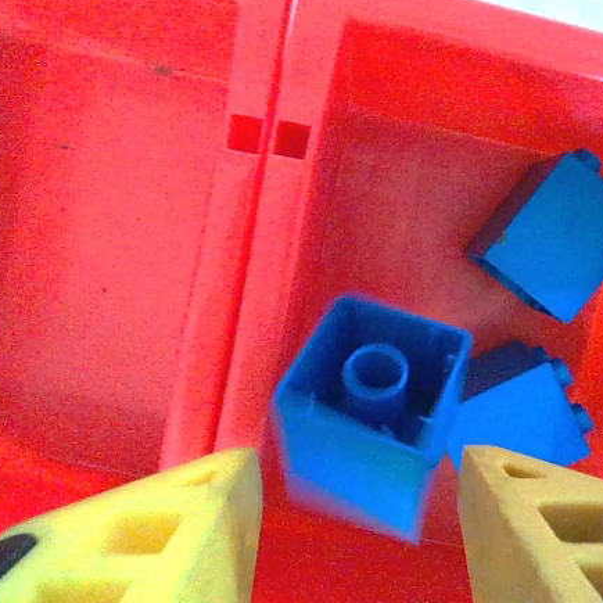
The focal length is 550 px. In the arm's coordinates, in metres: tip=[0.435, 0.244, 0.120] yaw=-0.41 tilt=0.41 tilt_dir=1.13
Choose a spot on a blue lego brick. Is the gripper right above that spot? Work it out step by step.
Blue lego brick: pixel (560, 232)
Where the gripper would land: (353, 360)
Offset right in the picture ~ 0.058 m
Offset up in the picture ~ 0.042 m
Picture right, in the arm's axes = (cos(yaw), sin(yaw)) = (cos(-0.41), sin(-0.41)) = (0.917, -0.399)
Picture up, in the arm's axes = (-sin(yaw), cos(yaw)) = (0.399, 0.917)
Move = offset right * picture right + offset up * picture up = 0.058 * (0.917, -0.399) + 0.042 * (0.399, 0.917) = (0.070, 0.015) m
New position = tip + move = (0.435, 0.244) + (0.070, 0.015) = (0.505, 0.259) m
Distance to move = sqrt(0.070**2 + 0.015**2) = 0.072 m
Lined up (within 0.02 m)? 0.072 >= 0.02, so no
